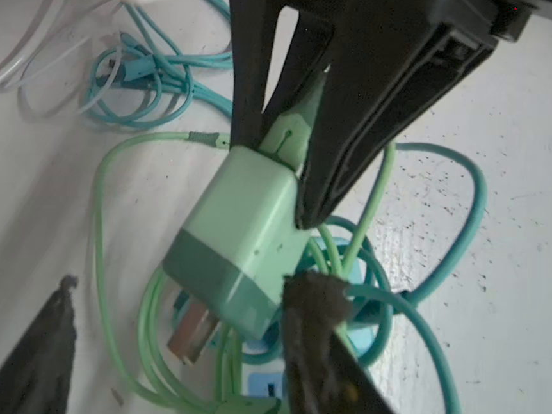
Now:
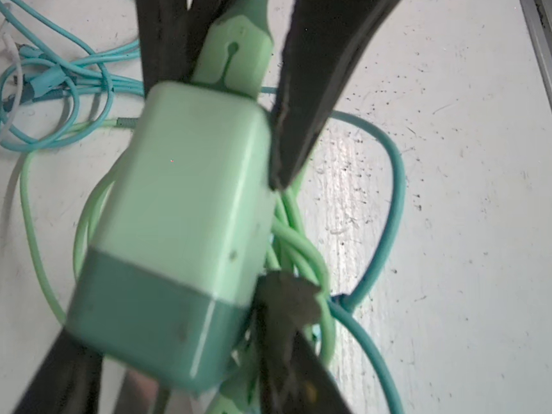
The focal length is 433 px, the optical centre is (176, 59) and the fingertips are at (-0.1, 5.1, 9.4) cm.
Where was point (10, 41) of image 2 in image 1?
[115, 29]
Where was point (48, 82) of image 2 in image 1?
[139, 68]
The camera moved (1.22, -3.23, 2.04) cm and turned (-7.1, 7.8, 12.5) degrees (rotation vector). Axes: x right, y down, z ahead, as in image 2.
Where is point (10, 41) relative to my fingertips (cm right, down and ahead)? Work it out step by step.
In image 1: (115, 29)
Lens distortion: small
With the camera's turn undone = (115, 29) rotated by (7.1, -7.8, -12.5) degrees = (41, -6)
Disparity in y = -6 - 41 = -47 px
Pixels from centre = -6 - 59 = -65 px
Depth = (focal length × move down - pixels from centre × move ahead) / disparity = (433 × (-3.23) - (-65) × 2.04) / (-47) = (-1398.59 - (-132.6)) / (-47) = -1265.99 / (-47) = 26.9 cm
Right of the camera = (x - centre x) × depth / focal length = (10 - 176) × 26.9 / 433 = -10.3 cm
Down from the camera = (y - centre y) × depth / focal length = (41 - 59) × 26.9 / 433 = -1.1 cm
From the fingertips = (right, down, depth) - fingertips = (-10.3, -1.1, 26.9) - (-0.1, 5.1, 9.4) = (-10.2, -6.2, 17.5) cm
Between the fingers? no
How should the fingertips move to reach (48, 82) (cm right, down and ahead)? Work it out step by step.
In image 1: (139, 68)
Lens distortion: small
With the camera's turn undone = (139, 68) rotated by (7.1, -7.8, -12.5) degrees = (76, 29)
Disparity in y = 29 - 82 = -53 px
Pixels from centre = 29 - 59 = -30 px
Depth = (focal length × move down - pixels from centre × move ahead) / disparity = (433 × (-3.23) - (-30) × 2.04) / (-53) = (-1398.59 - (-61.2)) / (-53) = -1337.39 / (-53) = 25.2 cm
Right of the camera = (x - centre x) × depth / focal length = (48 - 176) × 25.2 / 433 = -7.4 cm
Down from the camera = (y - centre y) × depth / focal length = (82 - 59) × 25.2 / 433 = 1.3 cm
From the fingertips = (right, down, depth) - fingertips = (-7.4, 1.3, 25.2) - (-0.1, 5.1, 9.4) = (-7.3, -3.8, 15.8) cm
Between the fingers? no
